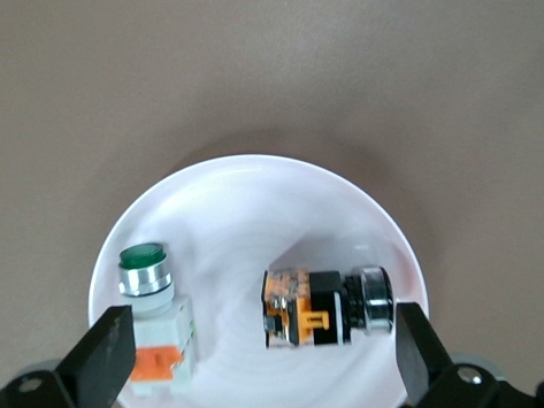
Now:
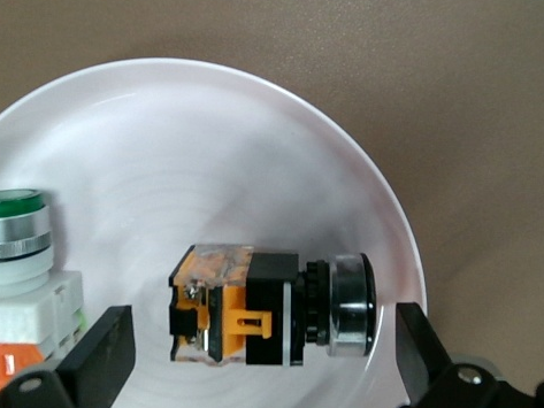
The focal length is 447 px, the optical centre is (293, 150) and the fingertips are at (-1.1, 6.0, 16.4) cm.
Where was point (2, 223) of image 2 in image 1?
[145, 271]
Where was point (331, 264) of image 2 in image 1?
[362, 276]
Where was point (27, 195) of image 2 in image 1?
[155, 250]
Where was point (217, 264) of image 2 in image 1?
[288, 284]
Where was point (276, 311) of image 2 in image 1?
[331, 311]
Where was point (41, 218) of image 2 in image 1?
[165, 263]
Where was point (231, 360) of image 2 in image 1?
[304, 344]
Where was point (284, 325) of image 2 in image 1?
[337, 319]
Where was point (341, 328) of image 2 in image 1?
[372, 317]
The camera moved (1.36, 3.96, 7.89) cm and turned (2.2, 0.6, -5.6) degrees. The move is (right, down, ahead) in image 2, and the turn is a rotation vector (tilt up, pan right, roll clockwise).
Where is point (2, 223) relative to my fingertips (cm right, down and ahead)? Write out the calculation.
In image 1: (145, 271)
Lens distortion: small
Without the rotation = (145, 271) rotated by (-2.2, -0.6, 5.6) degrees = (126, 275)
Shift in x = 126 - 2 = 124 px
Pixels from centre = 126 - 293 = -167 px
Depth = (focal length * move right - pixels from centre * move ahead) / shift = (447 * 1.36 - (-167) * 7.89) / 124 = (607.92 - (-1317.63)) / 124 = 1925.55 / 124 = 15.5 cm
Right of the camera ≈ -10.2 cm
Down from the camera ≈ 2.6 cm
Offset = (right, down, depth) - fingertips = (-10.2, 2.6, 15.5) - (-1.1, 6.0, 16.4) = (-9.1, -3.4, -0.9) cm
If I closed now, would that point be between the fingertips? no
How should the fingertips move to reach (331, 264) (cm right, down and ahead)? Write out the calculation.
In image 1: (362, 276)
Lens distortion: small
Without the rotation = (362, 276) rotated by (-2.2, -0.6, 5.6) degrees = (344, 301)
Shift in y = 301 - 264 = 37 px
Pixels from centre = 301 - 150 = 151 px
Depth = (focal length * move down - pixels from centre * move ahead) / shift = (447 * 3.96 - 151 * 7.89) / 37 = (1770.12 - 1191.39) / 37 = 578.73 / 37 = 15.6 cm
Right of the camera = (x - centre x) * depth / focal length = (331 - 293) * 15.6 / 447 = 1.3 cm
Down from the camera = (y - centre y) * depth / focal length = (264 - 150) * 15.6 / 447 = 4.0 cm
Offset = (right, down, depth) - fingertips = (1.3, 4.0, 15.6) - (-1.1, 6.0, 16.4) = (2.4, -2.0, -0.8) cm
If I closed now, would that point be between the fingertips? no
